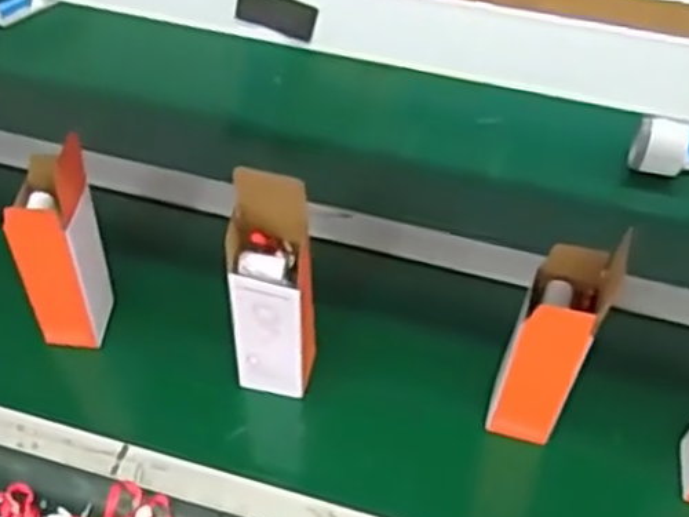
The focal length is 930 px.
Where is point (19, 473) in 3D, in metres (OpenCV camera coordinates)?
(-0.307, 0.203, 0.844)

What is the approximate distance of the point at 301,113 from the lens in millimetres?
1792

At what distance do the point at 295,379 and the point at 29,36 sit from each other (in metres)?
1.080

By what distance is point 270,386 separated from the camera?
2.921ft

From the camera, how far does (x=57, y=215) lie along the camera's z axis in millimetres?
798

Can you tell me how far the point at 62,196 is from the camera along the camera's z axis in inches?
30.94

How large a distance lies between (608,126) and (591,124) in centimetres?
2.3

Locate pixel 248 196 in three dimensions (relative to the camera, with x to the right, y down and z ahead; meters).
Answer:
(-0.080, -0.049, 0.770)

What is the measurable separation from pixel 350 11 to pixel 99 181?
1.752ft

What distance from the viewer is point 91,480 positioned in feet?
2.748

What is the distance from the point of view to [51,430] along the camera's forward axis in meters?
0.869

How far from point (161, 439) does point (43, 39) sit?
959 millimetres

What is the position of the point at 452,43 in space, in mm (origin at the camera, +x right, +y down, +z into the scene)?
(49, -99, 450)

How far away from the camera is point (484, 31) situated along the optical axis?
17.62 inches

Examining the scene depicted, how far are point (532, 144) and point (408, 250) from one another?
279mm

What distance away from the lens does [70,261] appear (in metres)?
0.839

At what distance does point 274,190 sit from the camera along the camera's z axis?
2.515ft

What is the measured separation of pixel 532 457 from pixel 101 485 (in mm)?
407
